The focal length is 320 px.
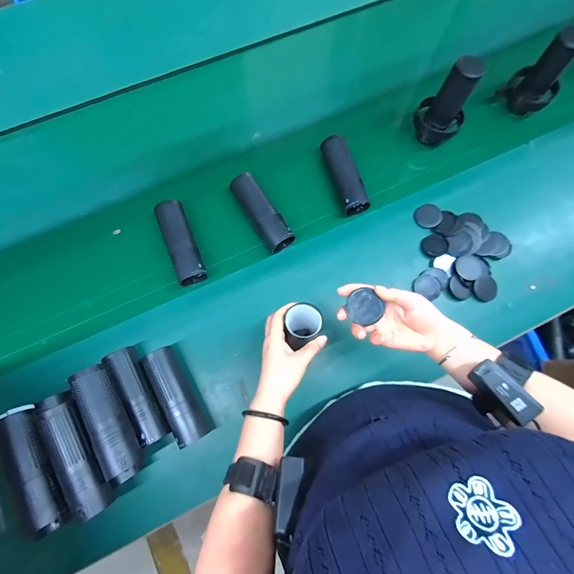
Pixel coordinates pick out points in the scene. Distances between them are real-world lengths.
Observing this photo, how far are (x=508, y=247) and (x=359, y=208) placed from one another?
1.014 feet

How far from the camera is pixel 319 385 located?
1.959ft

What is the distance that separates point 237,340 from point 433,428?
1.245 feet

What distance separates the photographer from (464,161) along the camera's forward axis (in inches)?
32.83

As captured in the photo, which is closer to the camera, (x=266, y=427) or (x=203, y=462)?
(x=266, y=427)

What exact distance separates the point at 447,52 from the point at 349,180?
959 millimetres

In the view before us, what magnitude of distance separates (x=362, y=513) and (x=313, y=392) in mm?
393

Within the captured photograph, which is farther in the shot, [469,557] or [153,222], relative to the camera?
[153,222]

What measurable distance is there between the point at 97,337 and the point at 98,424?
0.598 ft

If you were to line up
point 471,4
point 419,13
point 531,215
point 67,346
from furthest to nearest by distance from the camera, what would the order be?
point 419,13, point 471,4, point 531,215, point 67,346

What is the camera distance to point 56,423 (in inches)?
18.46

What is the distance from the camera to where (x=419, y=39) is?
1210 millimetres

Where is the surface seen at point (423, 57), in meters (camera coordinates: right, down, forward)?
(0.534, -0.894, 1.244)

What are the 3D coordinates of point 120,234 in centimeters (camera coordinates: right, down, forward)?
(-33.5, -10.5, 64.2)

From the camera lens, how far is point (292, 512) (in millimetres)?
325

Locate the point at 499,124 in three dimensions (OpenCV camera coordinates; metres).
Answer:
(0.508, -0.388, 0.763)

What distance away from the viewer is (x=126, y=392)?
517mm

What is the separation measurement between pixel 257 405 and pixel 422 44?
144.7cm

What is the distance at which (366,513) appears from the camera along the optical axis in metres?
0.20

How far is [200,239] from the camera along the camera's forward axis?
0.65m

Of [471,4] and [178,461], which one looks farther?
[471,4]

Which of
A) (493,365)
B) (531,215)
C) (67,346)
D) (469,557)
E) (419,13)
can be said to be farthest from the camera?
(419,13)

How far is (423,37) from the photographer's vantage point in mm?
1192
